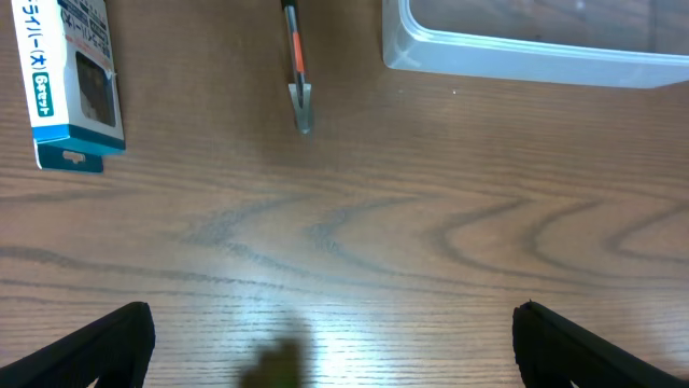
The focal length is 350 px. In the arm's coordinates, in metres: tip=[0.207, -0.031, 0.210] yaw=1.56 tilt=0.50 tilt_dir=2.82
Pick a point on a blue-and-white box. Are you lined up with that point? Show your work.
Blue-and-white box: at (62, 31)
Where the gripper would land: (306, 235)
Error right in the image ~ -0.157 m
Error up in the image ~ 0.137 m
Image right, in the arm's axes = (cos(yaw), sin(yaw)) = (cos(1.56), sin(1.56)) = (0.011, 1.000)
Image up, in the arm's axes = (-sin(yaw), cos(yaw)) = (-1.000, 0.011)
Move = error right * image right + error up * image up = -0.157 * (0.011, 1.000) + 0.137 * (-1.000, 0.011) = (-0.139, -0.155) m
Target = tip + move = (0.207, -0.031) + (-0.139, -0.155) = (0.068, -0.186) m
Distance to move = sqrt((-0.139)**2 + (-0.155)**2) = 0.208 m
Lined up (within 0.02 m)? 0.208 >= 0.02, so no
